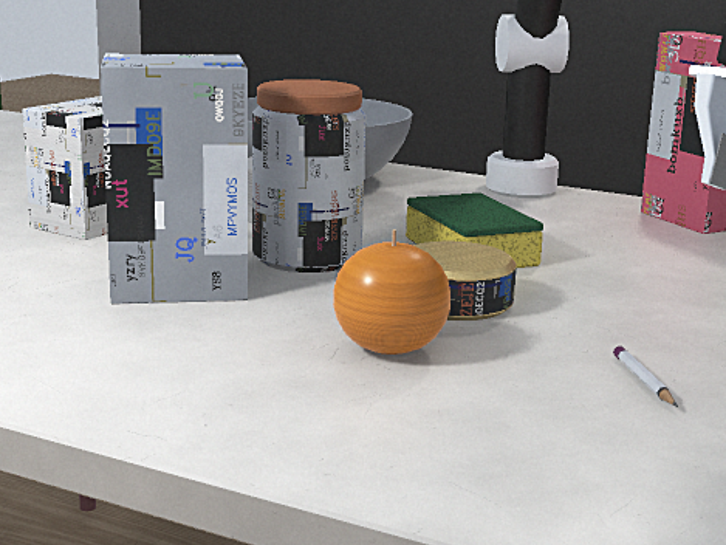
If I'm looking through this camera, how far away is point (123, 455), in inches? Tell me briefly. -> 23.5 inches or so.
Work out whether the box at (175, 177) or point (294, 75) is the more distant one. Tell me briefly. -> Point (294, 75) is more distant.
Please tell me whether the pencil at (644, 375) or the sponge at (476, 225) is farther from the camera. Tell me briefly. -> The sponge is deeper.
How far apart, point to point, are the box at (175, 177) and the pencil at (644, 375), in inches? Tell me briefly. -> I'd say 13.2 inches.
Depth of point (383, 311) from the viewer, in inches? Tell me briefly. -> Estimated at 27.8 inches.
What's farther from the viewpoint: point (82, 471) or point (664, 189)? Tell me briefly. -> Point (664, 189) lies farther out.
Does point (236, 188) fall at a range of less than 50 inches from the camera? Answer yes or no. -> yes
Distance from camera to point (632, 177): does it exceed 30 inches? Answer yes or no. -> yes
